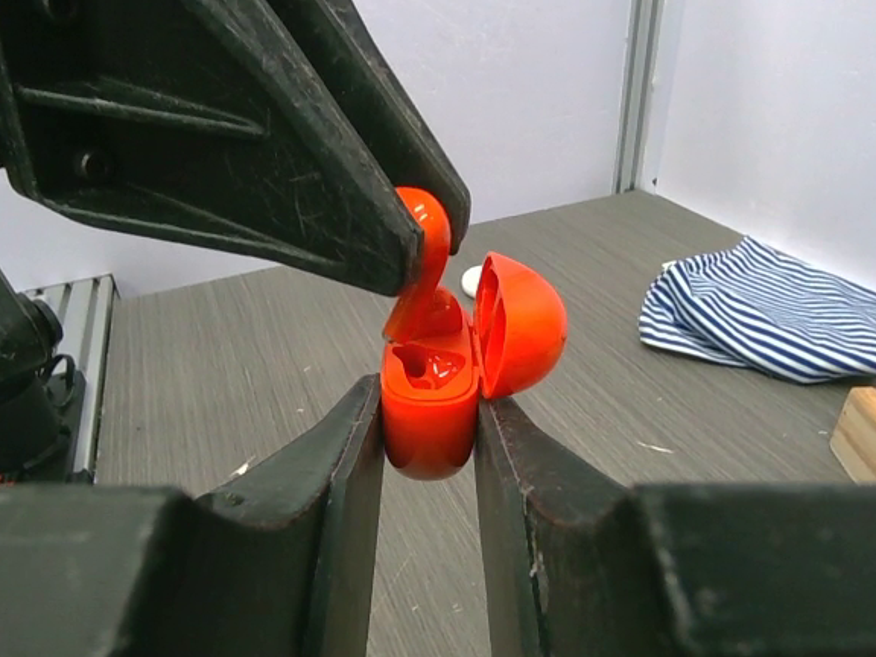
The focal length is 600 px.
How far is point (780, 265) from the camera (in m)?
0.598
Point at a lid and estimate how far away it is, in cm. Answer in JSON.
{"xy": [522, 317], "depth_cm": 11.9}
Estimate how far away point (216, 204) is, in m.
0.118
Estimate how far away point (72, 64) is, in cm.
11.1
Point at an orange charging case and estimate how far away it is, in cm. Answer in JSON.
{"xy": [447, 359], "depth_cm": 13.1}
